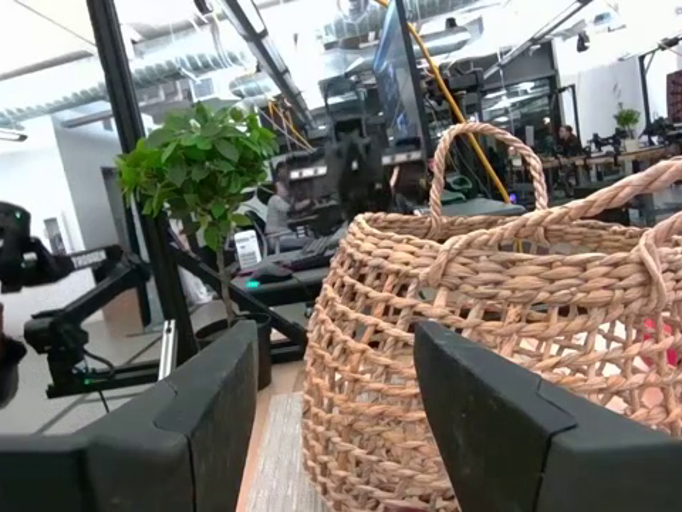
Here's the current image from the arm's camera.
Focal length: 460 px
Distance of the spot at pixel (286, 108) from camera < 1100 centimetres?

Yes.

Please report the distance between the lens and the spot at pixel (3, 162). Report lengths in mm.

Its depth is about 4853 millimetres.

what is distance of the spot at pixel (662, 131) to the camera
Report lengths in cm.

The spot at pixel (662, 131) sits about 455.4 centimetres away.

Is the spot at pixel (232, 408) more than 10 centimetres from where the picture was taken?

No.

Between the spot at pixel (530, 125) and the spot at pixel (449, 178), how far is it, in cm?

460.8 centimetres or so.

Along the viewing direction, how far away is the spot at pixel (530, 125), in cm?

Approximately 558.0 centimetres.

